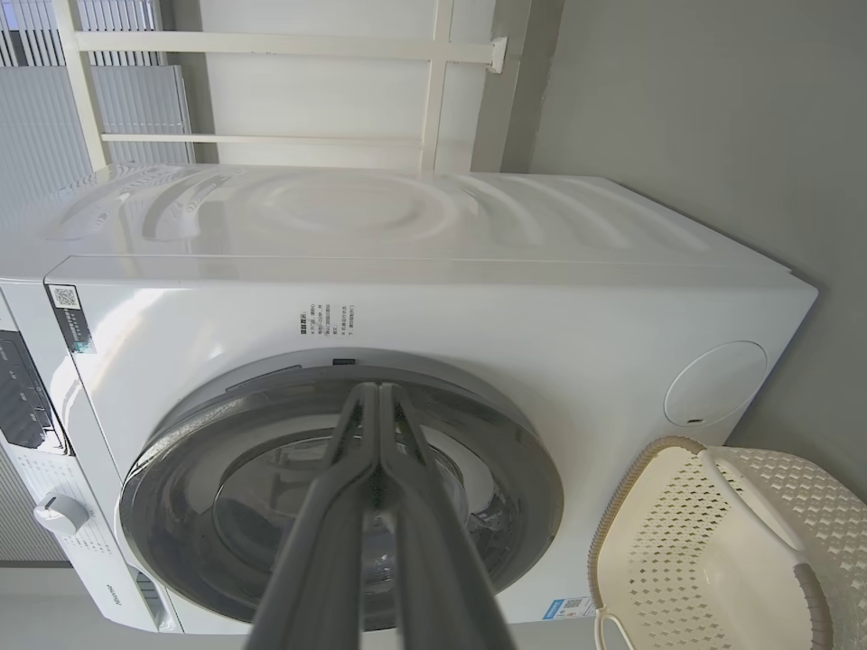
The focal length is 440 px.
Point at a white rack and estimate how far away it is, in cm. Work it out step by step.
Position in the image: (435, 51)
Endpoints: (70, 84), (443, 84)
Apparent size = 443 - 70 = 373 px
Actual size ≈ 80.2 cm
Distance = focal length * actual size / apparent size = 440 * 80.2 / 373 = 94.6 cm
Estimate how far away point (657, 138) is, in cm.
59.5
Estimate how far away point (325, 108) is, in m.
1.02
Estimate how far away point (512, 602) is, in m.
0.61
